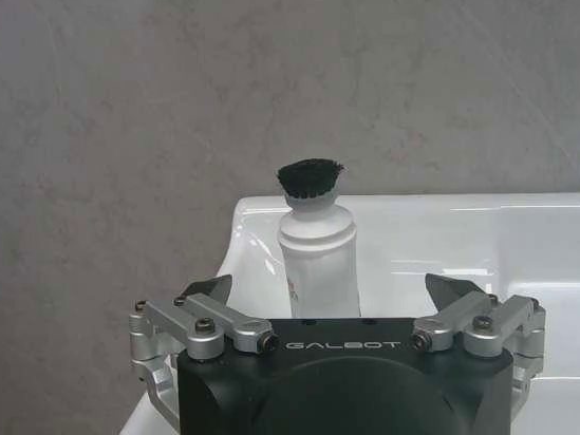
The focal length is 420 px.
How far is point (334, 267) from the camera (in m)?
0.201
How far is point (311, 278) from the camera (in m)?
0.203
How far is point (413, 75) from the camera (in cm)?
31.7
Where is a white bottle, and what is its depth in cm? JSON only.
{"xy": [317, 233], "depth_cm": 19.6}
